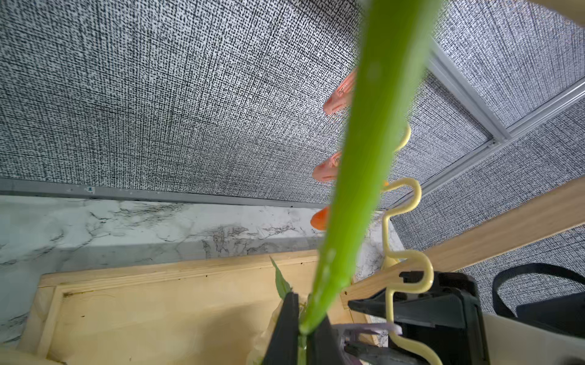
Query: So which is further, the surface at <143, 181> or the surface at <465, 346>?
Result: surface at <143, 181>
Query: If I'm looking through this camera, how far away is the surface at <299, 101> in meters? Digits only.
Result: 0.401
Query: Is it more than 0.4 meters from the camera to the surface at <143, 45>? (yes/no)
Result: no
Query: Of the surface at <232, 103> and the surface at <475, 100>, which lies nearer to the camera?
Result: surface at <232, 103>
